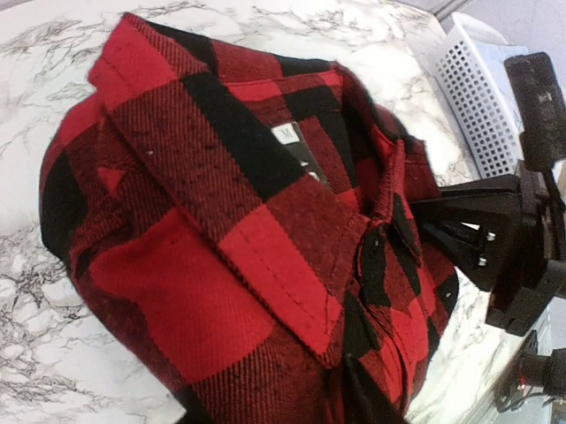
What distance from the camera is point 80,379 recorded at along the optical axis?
17.1 centimetres

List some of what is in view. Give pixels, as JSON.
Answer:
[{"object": "collar", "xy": [265, 256]}]

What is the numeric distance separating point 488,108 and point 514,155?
0.255 feet

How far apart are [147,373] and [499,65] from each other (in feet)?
2.188

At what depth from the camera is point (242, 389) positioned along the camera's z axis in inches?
2.70

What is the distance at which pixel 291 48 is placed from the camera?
313mm

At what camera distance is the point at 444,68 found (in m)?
0.395

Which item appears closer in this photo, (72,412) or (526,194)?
(526,194)

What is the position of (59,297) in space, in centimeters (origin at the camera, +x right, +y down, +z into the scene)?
(-17.7, 6.1, 17.8)

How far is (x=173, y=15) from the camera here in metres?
0.259

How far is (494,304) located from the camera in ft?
0.456

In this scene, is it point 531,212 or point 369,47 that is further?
point 369,47

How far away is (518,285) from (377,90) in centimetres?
31.0

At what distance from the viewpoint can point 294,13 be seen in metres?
0.329

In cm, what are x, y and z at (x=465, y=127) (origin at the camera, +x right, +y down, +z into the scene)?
(28.5, -14.5, 40.8)

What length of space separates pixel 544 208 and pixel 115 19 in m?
0.400

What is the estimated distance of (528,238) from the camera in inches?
4.86
